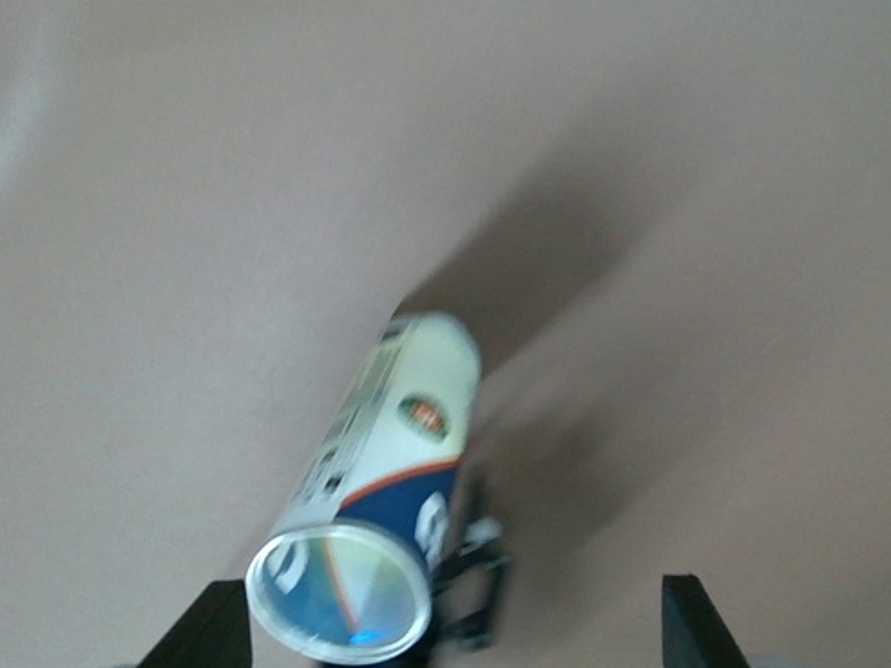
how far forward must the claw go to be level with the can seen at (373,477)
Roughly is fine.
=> 5 inches along the approach axis.
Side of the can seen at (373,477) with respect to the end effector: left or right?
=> For the can seen at (373,477), it's left.
